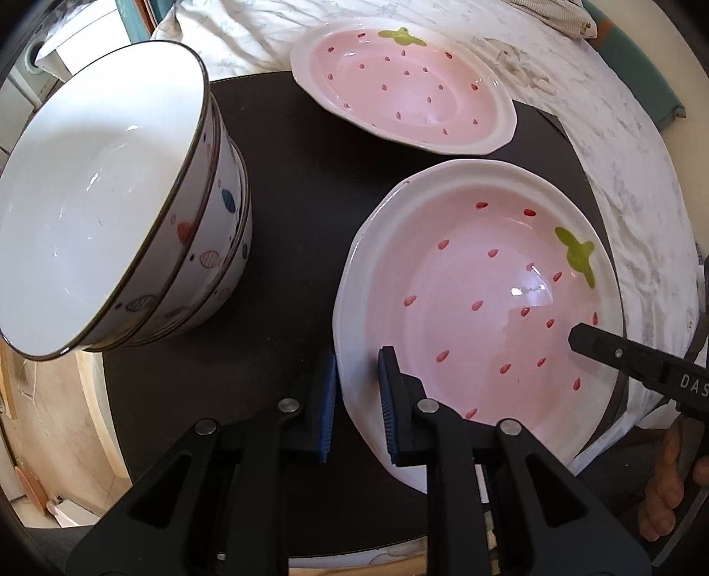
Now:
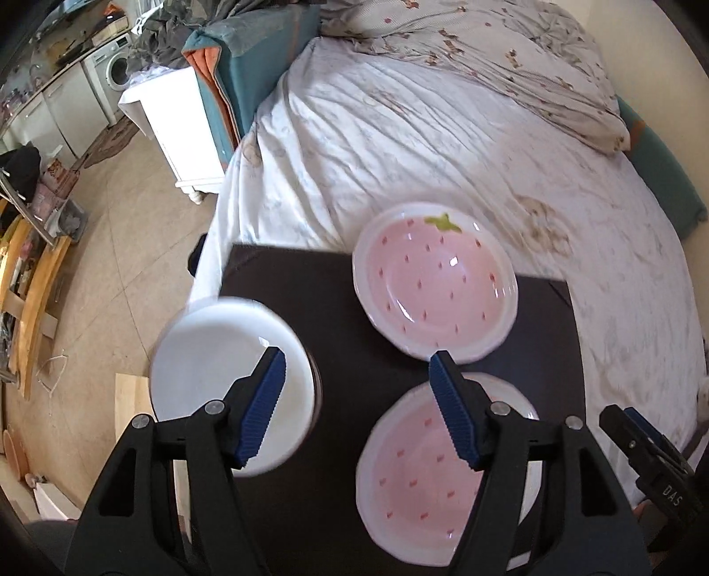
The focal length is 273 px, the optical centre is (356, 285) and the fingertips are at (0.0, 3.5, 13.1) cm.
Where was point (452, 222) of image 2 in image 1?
[414, 36]
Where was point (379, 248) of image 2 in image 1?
[325, 55]
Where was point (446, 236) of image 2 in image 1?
[408, 49]
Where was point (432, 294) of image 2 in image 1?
[403, 97]
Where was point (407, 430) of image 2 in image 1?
[407, 259]
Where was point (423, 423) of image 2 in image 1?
[436, 245]
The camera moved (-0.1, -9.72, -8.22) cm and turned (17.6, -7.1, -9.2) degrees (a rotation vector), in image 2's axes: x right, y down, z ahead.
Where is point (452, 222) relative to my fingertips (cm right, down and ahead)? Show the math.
Match in image 1: (414, 36)
Lens distortion: too large to triangulate
Depth by eye: about 33.1 cm
Right of the camera: about 12.4 cm
Down from the camera: about -8.1 cm
From the fingertips = (right, down, depth) - fingertips = (12.4, -8.1, 33.1) - (0.0, 3.5, 13.1) = (12.4, -11.6, 20.0) cm
Would closing now pinch that exact spot? no
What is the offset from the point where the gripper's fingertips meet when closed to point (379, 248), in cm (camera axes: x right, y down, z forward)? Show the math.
Match in image 1: (325, 55)
Lens distortion: too large to triangulate
Depth by eye: about 31.1 cm
Right of the camera = (x - centre x) * depth / focal length = (379 - 356) * 31.1 / 273 = 2.6 cm
Down from the camera = (y - centre y) * depth / focal length = (248 - 285) * 31.1 / 273 = -4.2 cm
From the fingertips = (right, down, depth) - fingertips = (2.6, -4.2, 31.1) - (0.0, 3.5, 13.1) = (2.6, -7.7, 18.0) cm
Would closing now pinch that exact spot? no
